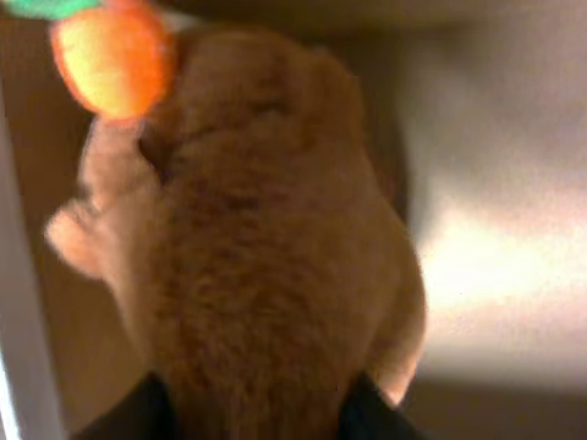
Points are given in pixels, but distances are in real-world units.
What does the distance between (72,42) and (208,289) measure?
54 mm

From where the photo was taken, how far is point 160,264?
0.225 ft

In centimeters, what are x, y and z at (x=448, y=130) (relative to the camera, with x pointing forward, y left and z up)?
(14.7, -5.5, 3.2)

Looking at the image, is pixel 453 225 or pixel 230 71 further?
pixel 453 225

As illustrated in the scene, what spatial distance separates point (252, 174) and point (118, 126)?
3.2 cm

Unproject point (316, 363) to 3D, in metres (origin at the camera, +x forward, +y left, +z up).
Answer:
(0.066, -0.004, -0.024)

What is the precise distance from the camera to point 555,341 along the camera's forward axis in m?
0.15

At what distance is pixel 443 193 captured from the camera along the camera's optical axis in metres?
0.15

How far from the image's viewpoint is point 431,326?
0.16 meters

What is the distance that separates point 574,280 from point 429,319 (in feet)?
0.17

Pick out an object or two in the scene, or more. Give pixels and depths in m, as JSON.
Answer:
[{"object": "brown plush toy", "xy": [259, 246], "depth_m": 0.069}]

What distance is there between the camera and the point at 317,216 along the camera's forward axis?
0.07 metres

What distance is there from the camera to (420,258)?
0.16 metres

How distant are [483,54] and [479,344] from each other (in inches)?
4.20

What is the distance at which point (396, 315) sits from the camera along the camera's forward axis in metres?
0.09

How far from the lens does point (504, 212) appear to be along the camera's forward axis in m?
0.15

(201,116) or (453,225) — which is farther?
(453,225)
